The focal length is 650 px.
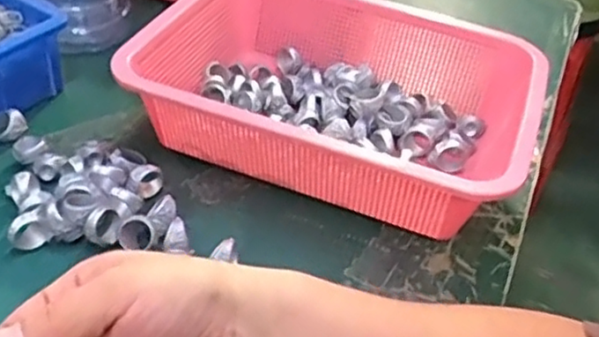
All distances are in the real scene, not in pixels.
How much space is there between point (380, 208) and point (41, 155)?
0.822ft

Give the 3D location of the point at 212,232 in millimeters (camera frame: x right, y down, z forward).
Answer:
(-62, 45, 465)

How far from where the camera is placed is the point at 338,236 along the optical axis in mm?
474

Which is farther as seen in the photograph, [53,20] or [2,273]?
[53,20]

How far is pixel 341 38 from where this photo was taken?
597 millimetres

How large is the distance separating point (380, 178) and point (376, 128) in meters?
0.115

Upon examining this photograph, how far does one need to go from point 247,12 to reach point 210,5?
3.9cm

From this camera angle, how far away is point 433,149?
0.527 m

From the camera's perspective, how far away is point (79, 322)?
0.260 meters

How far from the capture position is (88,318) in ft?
0.855

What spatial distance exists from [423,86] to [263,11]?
16.0cm

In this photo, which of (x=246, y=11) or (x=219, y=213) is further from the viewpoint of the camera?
(x=246, y=11)

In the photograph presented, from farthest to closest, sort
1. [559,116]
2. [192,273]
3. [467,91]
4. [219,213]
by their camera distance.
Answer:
1. [559,116]
2. [467,91]
3. [219,213]
4. [192,273]

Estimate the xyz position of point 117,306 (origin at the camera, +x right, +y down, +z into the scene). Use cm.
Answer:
(-7.3, 5.5, 26.3)

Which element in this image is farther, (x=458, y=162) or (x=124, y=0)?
(x=124, y=0)

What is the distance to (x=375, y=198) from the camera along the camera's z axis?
461 millimetres

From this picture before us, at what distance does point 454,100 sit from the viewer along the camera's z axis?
1.921ft

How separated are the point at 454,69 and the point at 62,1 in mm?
355

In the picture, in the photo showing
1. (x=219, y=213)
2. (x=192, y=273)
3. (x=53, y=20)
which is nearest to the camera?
(x=192, y=273)

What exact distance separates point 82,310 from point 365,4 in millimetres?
404

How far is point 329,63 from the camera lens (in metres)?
0.611

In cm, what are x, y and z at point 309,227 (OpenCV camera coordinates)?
(0.7, 4.3, 47.7)

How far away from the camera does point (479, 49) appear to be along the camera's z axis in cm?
56.4
